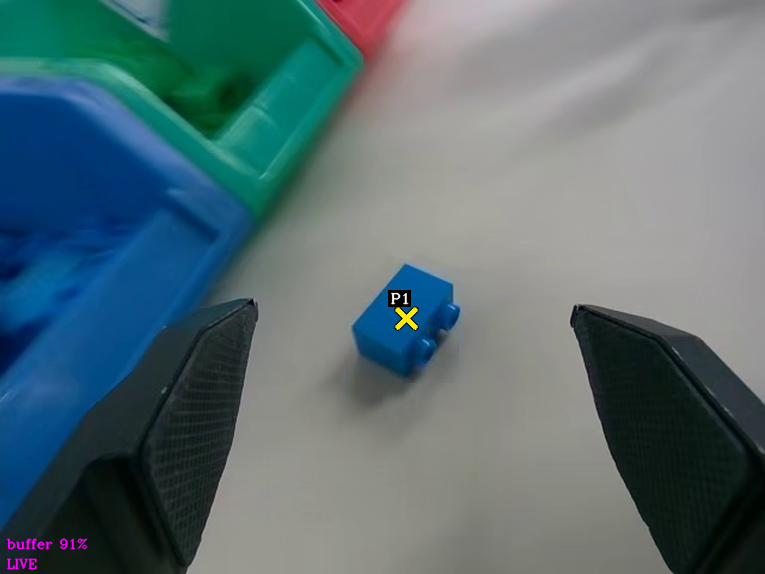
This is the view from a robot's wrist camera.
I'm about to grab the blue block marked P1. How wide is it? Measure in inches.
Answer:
1.0 inches
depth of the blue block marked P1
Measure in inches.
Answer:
5.8 inches
